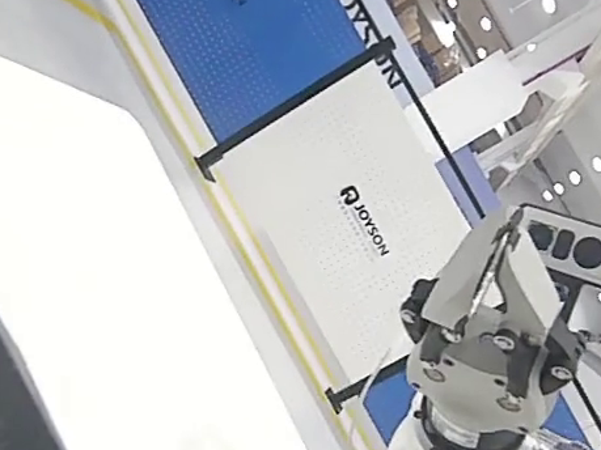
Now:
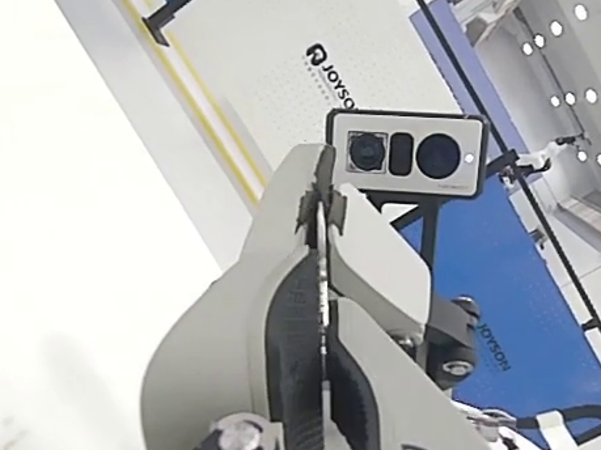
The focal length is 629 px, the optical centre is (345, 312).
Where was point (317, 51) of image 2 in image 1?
[350, 192]
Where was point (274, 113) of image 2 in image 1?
[308, 244]
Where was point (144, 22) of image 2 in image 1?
[196, 161]
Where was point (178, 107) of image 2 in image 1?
[220, 236]
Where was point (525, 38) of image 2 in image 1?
[545, 186]
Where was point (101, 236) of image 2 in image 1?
[173, 338]
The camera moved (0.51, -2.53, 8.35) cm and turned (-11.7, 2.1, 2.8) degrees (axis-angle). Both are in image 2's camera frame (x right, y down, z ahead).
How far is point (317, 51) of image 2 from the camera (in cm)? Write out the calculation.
In image 1: (350, 192)
Lens distortion: small
With the camera's turn undone = (350, 192) rotated by (11.7, -2.1, -2.8) degrees = (317, 52)
Shift in y = 52 - 51 = 1 px, too small to triangulate
Estimated depth: about 294.9 cm
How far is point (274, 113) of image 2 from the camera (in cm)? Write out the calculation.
In image 1: (308, 244)
Lens distortion: small
With the camera's turn undone = (308, 244) rotated by (11.7, -2.1, -2.8) degrees = (276, 111)
Shift in x = 276 - 274 = 2 px, too small to triangulate
Estimated depth: about 310.6 cm
